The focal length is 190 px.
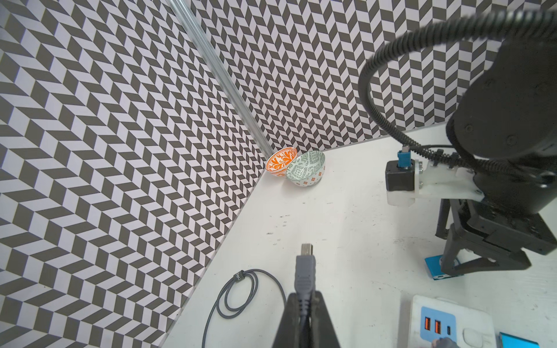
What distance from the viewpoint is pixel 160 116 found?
1.541 ft

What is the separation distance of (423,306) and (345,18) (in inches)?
22.41

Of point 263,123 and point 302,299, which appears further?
point 263,123

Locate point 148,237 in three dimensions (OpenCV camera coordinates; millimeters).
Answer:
(-322, 102, 424)

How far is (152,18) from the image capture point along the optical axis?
0.476m

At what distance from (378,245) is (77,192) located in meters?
0.538

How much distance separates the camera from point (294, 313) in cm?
7.9

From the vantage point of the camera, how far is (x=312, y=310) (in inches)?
3.22

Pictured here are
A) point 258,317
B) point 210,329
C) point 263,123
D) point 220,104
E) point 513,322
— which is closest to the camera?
point 513,322

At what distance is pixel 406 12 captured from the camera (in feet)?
1.432

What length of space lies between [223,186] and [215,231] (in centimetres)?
12.7

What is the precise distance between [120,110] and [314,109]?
493 mm

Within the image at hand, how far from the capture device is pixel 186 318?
1.387 feet

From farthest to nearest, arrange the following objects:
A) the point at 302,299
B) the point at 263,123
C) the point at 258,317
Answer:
the point at 263,123, the point at 258,317, the point at 302,299

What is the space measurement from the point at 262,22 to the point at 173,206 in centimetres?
50.8

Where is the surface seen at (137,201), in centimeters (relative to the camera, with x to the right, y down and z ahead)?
(-33.7, 2.9, 41.4)

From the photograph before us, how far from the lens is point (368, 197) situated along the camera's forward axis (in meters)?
0.428

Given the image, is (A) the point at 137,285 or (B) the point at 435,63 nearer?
(A) the point at 137,285

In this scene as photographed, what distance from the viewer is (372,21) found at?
0.461 metres

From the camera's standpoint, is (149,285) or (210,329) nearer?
(210,329)

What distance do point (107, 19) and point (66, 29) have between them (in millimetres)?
80

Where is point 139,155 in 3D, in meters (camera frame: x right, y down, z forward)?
(-0.342, -0.065, 0.426)

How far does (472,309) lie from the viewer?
0.726 feet
